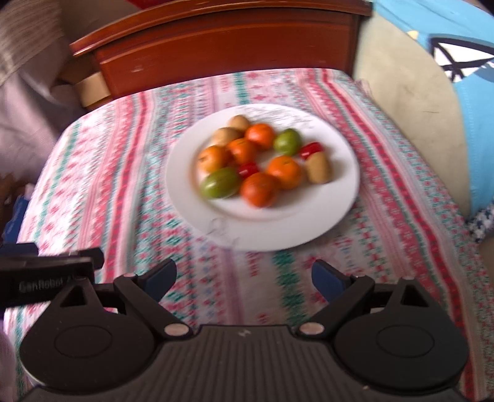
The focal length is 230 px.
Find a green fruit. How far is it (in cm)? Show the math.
Position in the image: (223, 182)
Endpoints: (201, 194), (238, 175)
Apparent size = √((238 − 201)² + (194 − 175)²) = 42 px
Physical size ≈ 3.8 cm
Distance from the camera = focal length × physical size / apparent size = 230 × 3.8 / 42 = 20.8 cm
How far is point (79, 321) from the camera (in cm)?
4.9
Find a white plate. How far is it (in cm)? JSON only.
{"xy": [304, 212], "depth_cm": 20.2}
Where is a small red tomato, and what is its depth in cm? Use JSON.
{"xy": [311, 148], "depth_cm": 22.8}
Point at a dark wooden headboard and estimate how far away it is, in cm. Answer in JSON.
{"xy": [177, 41], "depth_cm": 27.6}
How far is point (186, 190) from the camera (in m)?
0.223
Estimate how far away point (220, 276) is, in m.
0.183
